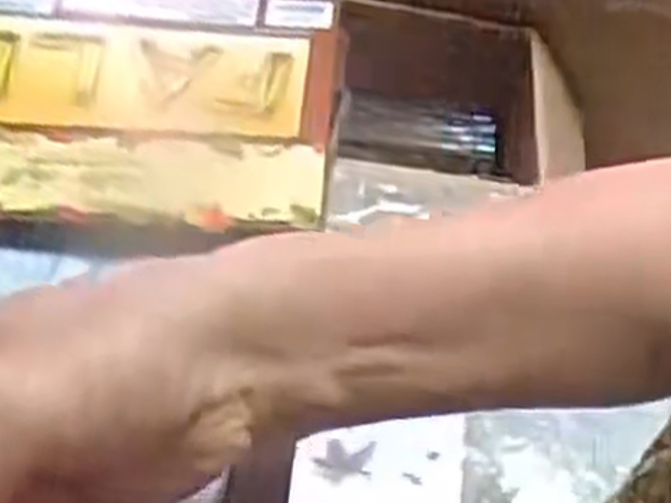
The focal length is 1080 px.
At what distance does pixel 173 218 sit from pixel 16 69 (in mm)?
119

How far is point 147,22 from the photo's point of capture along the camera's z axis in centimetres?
53.8

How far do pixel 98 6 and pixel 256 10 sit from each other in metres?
0.07

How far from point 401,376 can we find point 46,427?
0.363 ft

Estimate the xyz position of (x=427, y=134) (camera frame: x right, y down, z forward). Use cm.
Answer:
(12.0, -14.8, 138.9)

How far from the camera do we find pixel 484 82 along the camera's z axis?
4.724 feet

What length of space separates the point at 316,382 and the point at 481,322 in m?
0.06

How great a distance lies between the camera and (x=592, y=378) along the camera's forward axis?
0.37 metres

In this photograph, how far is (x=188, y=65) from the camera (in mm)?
520

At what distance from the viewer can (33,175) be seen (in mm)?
465

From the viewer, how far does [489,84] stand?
1.44 meters

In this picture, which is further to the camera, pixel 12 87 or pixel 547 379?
pixel 12 87

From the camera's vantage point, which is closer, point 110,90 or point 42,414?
point 42,414

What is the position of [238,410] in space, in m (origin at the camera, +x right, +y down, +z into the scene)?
(-0.026, 0.044, 0.300)

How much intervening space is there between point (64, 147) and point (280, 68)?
0.345 ft

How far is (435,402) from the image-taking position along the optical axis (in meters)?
0.34

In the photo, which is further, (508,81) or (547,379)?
(508,81)

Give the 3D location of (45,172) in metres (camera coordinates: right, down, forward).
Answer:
(-0.118, -0.032, 0.467)

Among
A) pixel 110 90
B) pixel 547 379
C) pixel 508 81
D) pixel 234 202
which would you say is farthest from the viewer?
pixel 508 81

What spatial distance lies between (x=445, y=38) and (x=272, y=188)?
973 millimetres

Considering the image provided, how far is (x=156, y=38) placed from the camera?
0.53 metres

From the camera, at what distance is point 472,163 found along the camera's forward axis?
1449mm

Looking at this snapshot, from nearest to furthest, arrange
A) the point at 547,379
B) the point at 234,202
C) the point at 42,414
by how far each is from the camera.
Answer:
1. the point at 42,414
2. the point at 547,379
3. the point at 234,202
